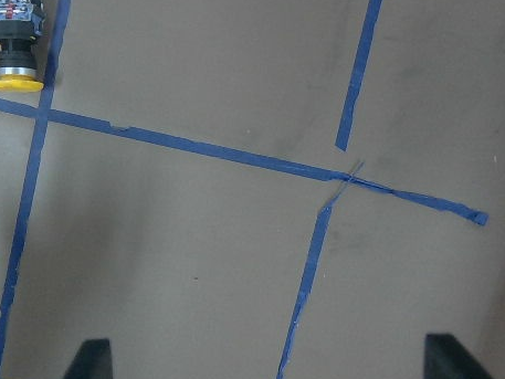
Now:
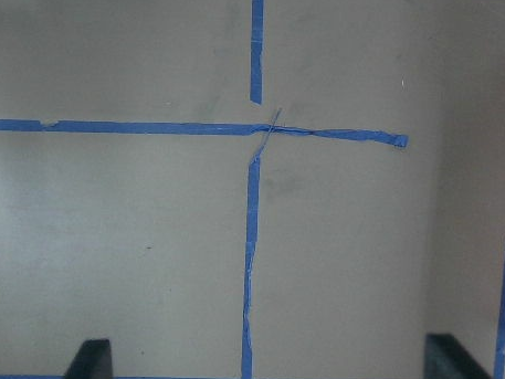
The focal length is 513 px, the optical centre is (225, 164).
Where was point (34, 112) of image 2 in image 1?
[106, 112]
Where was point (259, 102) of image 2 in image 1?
[343, 149]
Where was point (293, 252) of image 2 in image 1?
[345, 311]
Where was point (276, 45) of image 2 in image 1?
[374, 94]
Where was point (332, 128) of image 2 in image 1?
[412, 191]
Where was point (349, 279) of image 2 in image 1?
[397, 350]
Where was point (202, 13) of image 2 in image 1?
[304, 45]
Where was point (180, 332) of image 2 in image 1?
[209, 372]
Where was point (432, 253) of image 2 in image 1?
[487, 340]
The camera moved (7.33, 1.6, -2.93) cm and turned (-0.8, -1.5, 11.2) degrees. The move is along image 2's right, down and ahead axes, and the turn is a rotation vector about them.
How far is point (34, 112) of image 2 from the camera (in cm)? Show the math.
In image 1: (106, 112)
Lens distortion: small
Without the rotation = (106, 112) rotated by (0.8, 1.5, -11.2) degrees = (111, 128)
Parallax in x = 111 - 34 = 77 px
Pixels from centre = 111 - 225 = -114 px
Depth = (focal length × move right - pixels from centre × move ahead) / parallax = (513 × 7.33 - (-114) × (-2.93)) / 77 = (3760.29 - 334.02) / 77 = 3426.27 / 77 = 44.5 cm
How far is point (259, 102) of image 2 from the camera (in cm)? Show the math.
In image 1: (343, 149)
Lens distortion: small
Without the rotation = (343, 149) rotated by (0.8, 1.5, -11.2) degrees = (351, 118)
Parallax in x = 351 - 259 = 92 px
Pixels from centre = 351 - 225 = 126 px
Depth = (focal length × move right - pixels from centre × move ahead) / parallax = (513 × 7.33 - 126 × (-2.93)) / 92 = (3760.29 - (-369.18)) / 92 = 4129.47 / 92 = 44.9 cm
